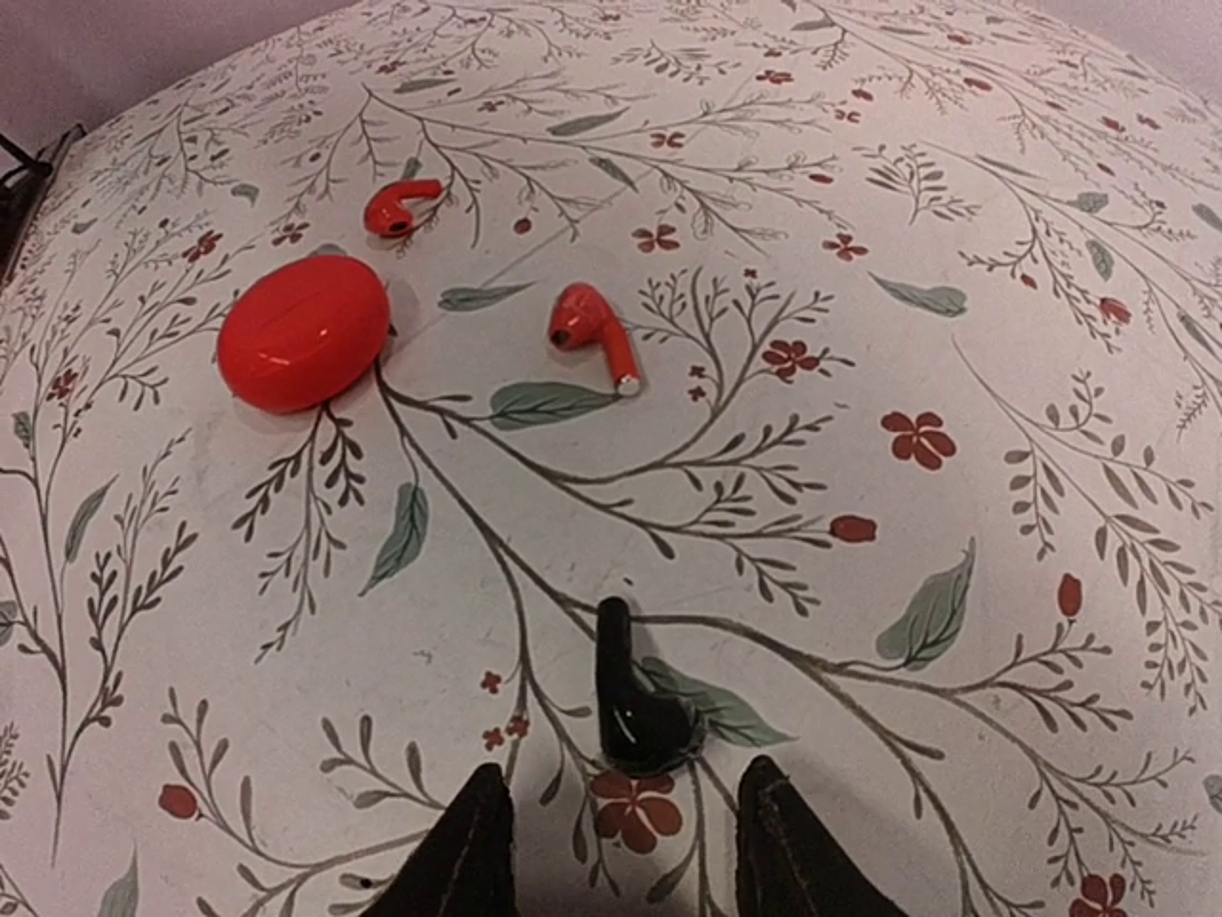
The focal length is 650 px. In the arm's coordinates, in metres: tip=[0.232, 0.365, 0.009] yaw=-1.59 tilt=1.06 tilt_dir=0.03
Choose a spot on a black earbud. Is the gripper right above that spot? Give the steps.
Black earbud: at (652, 734)
Where the gripper would land: (625, 791)
Offset right in the image ≈ 0.005 m
Offset up in the image ≈ 0.009 m
Image right, in the arm's axes = (cos(yaw), sin(yaw)) = (cos(-1.59), sin(-1.59)) = (-0.019, -1.000)
Image up, in the arm's axes = (-sin(yaw), cos(yaw)) = (1.000, -0.019)
Move = offset right * image right + offset up * image up = 0.005 * (-0.019, -1.000) + 0.009 * (1.000, -0.019) = (0.009, -0.005) m
Goal = tip + move = (0.232, 0.365) + (0.009, -0.005) = (0.241, 0.360) m
Length of the move = sqrt(0.009^2 + (-0.005)^2) = 0.010 m
Lined up (within 0.02 m)? 0.010 < 0.02, so yes
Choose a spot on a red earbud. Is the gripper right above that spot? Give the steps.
Red earbud: at (583, 319)
Where the gripper would land: (625, 791)
Offset right in the image ≈ -0.006 m
Offset up in the image ≈ 0.100 m
Image right, in the arm's axes = (cos(yaw), sin(yaw)) = (cos(-1.59), sin(-1.59)) = (-0.019, -1.000)
Image up, in the arm's axes = (-sin(yaw), cos(yaw)) = (1.000, -0.019)
Move = offset right * image right + offset up * image up = -0.006 * (-0.019, -1.000) + 0.100 * (1.000, -0.019) = (0.100, 0.004) m
Goal = tip + move = (0.232, 0.365) + (0.100, 0.004) = (0.332, 0.369) m
Length of the move = sqrt(0.100^2 + 0.004^2) = 0.100 m
Lined up (within 0.02 m)? 0.100 >= 0.02, so no
